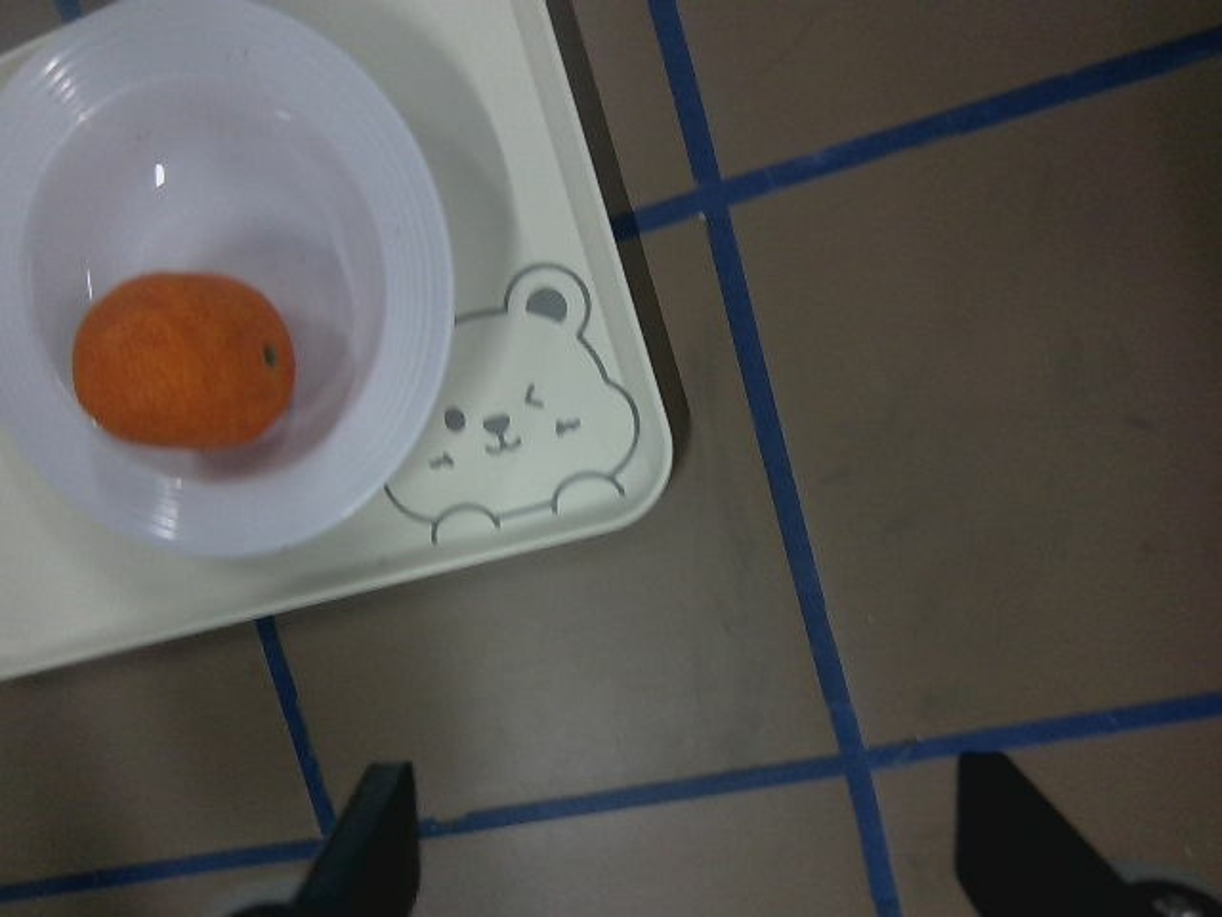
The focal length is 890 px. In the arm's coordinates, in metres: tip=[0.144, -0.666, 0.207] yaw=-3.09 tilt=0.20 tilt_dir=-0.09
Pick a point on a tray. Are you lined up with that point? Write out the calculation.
Tray: pixel (545, 447)
Where the gripper would land: (745, 558)
Gap right in the image ≈ -0.082 m
Gap up in the image ≈ 0.045 m
Image right, in the arm's axes = (cos(yaw), sin(yaw)) = (cos(-3.09), sin(-3.09)) = (-0.999, -0.052)
Image up, in the arm's axes = (-sin(yaw), cos(yaw)) = (0.052, -0.999)
Move = gap right × image right + gap up × image up = -0.082 × (-0.999, -0.052) + 0.045 × (0.052, -0.999) = (0.084, -0.041) m
Goal = tip + move = (0.144, -0.666) + (0.084, -0.041) = (0.228, -0.707) m
Distance to move = √(0.084² + (-0.041)²) = 0.093 m
Lined up (within 0.02 m)? 0.093 ≥ 0.02, so no
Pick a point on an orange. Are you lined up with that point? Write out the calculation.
Orange: pixel (184, 363)
Where the gripper would land: (745, 558)
Gap right in the image ≈ -0.191 m
Gap up in the image ≈ 0.081 m
Image right, in the arm's axes = (cos(yaw), sin(yaw)) = (cos(-3.09), sin(-3.09)) = (-0.999, -0.052)
Image up, in the arm's axes = (-sin(yaw), cos(yaw)) = (0.052, -0.999)
Move = gap right × image right + gap up × image up = -0.191 × (-0.999, -0.052) + 0.081 × (0.052, -0.999) = (0.195, -0.071) m
Goal = tip + move = (0.144, -0.666) + (0.195, -0.071) = (0.339, -0.737) m
Distance to move = √(0.195² + (-0.071)²) = 0.208 m
Lined up (within 0.02 m)? 0.208 ≥ 0.02, so no
